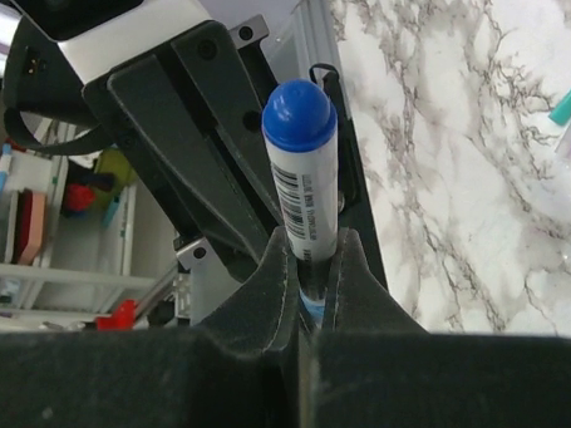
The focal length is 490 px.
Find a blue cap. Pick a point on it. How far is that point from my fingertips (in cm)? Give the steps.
Where the fingertips would meet: at (322, 238), depth: about 14.9 cm
Blue cap: at (298, 119), depth: about 8.2 cm
Forward = object depth - fingertip depth = 8.2 - 14.9 = -6.7 cm
Right of the fingertips: about -0.1 cm
Down from the fingertips: about -2.8 cm
Distance = sqrt(forward^2 + right^2 + down^2) = sqrt((-6.7)^2 + (-0.1)^2 + (-2.8)^2) = 7.3 cm
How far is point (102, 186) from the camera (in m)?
2.253
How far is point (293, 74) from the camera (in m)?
0.768
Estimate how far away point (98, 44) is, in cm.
19.3
